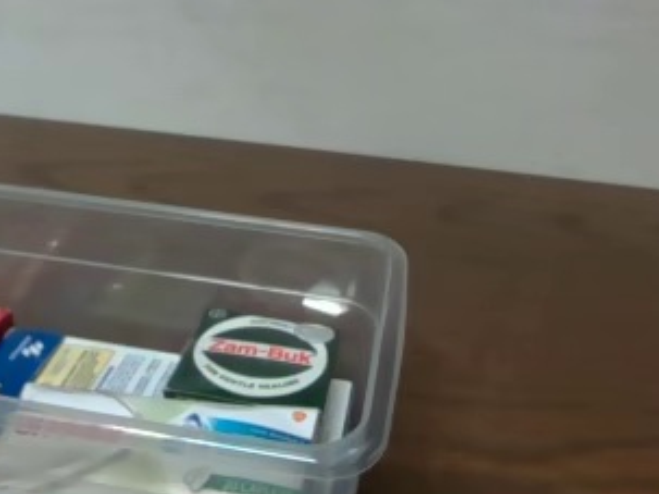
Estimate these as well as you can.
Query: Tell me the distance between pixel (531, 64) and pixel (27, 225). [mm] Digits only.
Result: 405
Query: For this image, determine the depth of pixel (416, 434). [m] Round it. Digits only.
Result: 0.34
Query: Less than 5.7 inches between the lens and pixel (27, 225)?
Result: No.
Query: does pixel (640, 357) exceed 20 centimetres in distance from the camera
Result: Yes.
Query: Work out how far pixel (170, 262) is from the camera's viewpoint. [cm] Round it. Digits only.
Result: 33
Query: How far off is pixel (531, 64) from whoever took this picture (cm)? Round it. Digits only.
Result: 56
